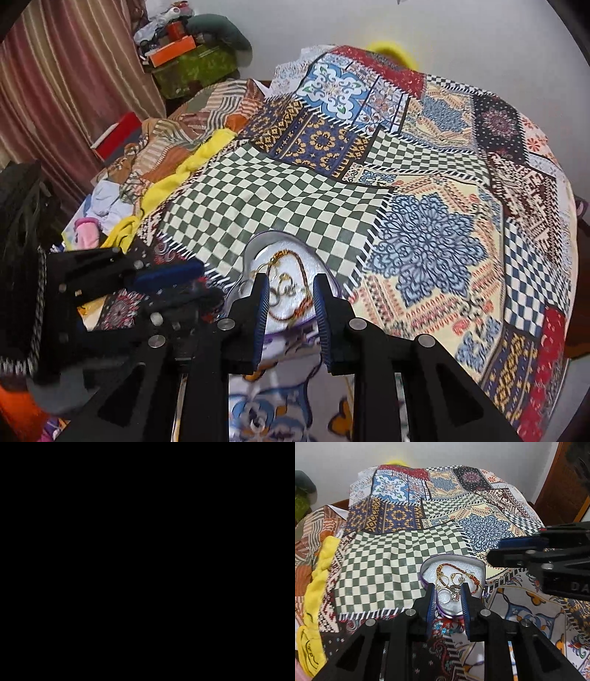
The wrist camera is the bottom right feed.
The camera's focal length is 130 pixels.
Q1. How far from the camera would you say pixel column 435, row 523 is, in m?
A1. About 0.338 m.

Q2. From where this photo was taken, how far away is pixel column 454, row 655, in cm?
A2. About 14.6 cm.

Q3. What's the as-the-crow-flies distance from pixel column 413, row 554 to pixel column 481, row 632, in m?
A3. My estimate is 0.197 m.

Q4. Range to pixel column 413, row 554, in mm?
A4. I'd say 242 mm.

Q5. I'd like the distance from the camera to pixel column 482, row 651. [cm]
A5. It's about 13.9 cm away.

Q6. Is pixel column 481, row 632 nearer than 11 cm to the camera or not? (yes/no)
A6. yes

